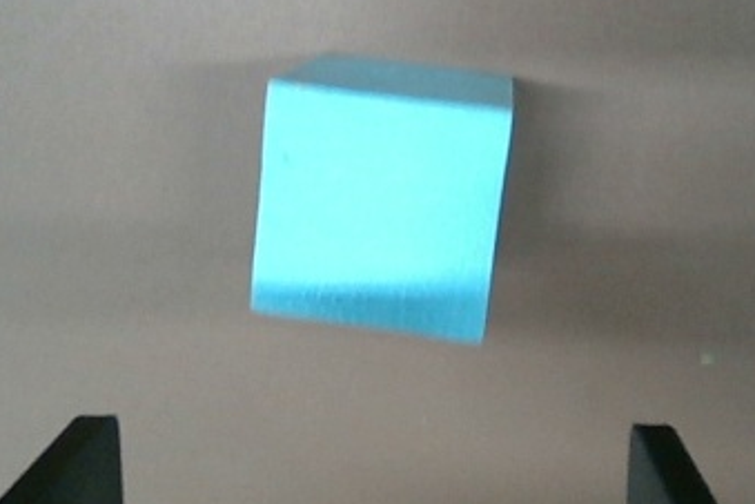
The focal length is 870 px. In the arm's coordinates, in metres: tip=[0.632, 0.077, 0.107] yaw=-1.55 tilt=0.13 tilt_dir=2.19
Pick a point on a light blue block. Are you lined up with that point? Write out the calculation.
Light blue block: pixel (386, 152)
Spot straight below the gripper: (435, 280)
Gap right in the image ≈ -0.004 m
Gap up in the image ≈ 0.052 m
Image right, in the arm's axes = (cos(yaw), sin(yaw)) = (cos(-1.55), sin(-1.55)) = (0.021, -1.000)
Image up, in the arm's axes = (-sin(yaw), cos(yaw)) = (1.000, 0.021)
Move = gap right × image right + gap up × image up = -0.004 × (0.021, -1.000) + 0.052 × (1.000, 0.021) = (0.052, 0.005) m
New position = tip + move = (0.632, 0.077) + (0.052, 0.005) = (0.684, 0.082) m
Distance to move = √(0.052² + 0.005²) = 0.052 m
Lined up (within 0.02 m)? 0.052 ≥ 0.02, so no
